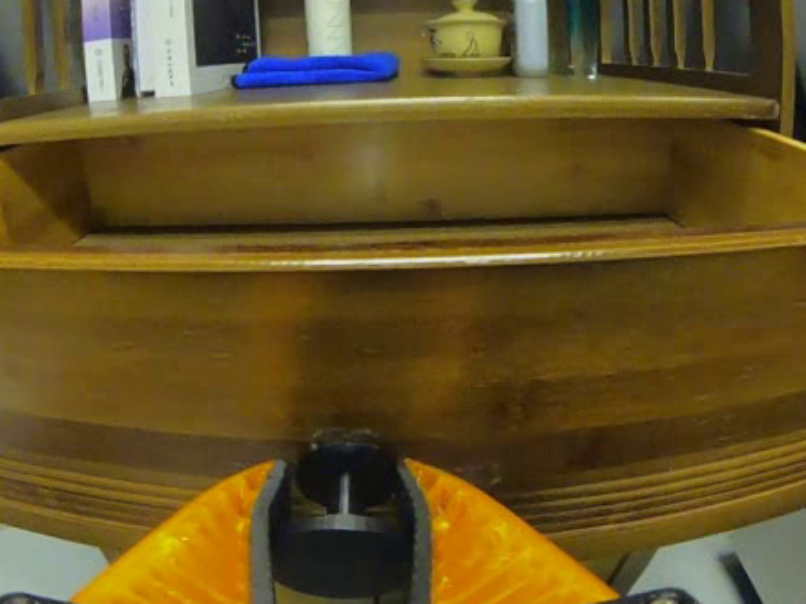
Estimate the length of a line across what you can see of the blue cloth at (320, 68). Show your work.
Real span ≈ 14.5 cm
Endpoints: (237, 74), (397, 64)
Apparent span = √((397 - 237)² + (74 - 64)²) = 160 px
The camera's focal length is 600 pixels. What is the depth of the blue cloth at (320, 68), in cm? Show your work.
Depth = focal length · real span / apparent span = 600 · 14.5 / 160 = 54.4 cm
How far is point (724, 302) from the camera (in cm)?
13.3
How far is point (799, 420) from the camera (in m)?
0.147
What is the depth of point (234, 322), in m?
0.142
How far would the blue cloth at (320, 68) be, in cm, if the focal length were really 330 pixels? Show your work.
Depth = focal length · real span / apparent span = 330 · 14.5 / 160 = 29.9 cm
